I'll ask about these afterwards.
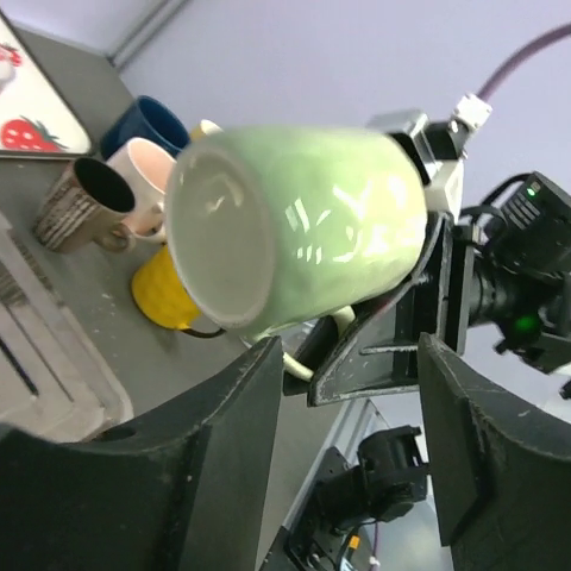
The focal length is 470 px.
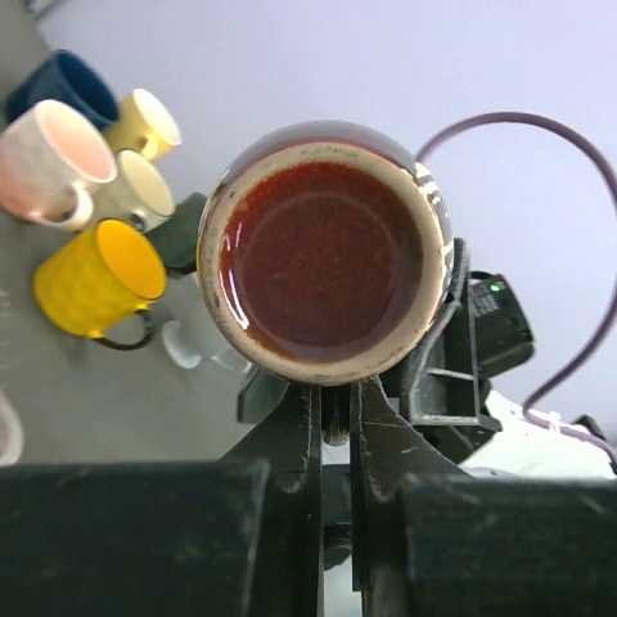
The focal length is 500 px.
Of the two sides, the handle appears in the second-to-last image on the left.
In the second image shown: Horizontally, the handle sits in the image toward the left.
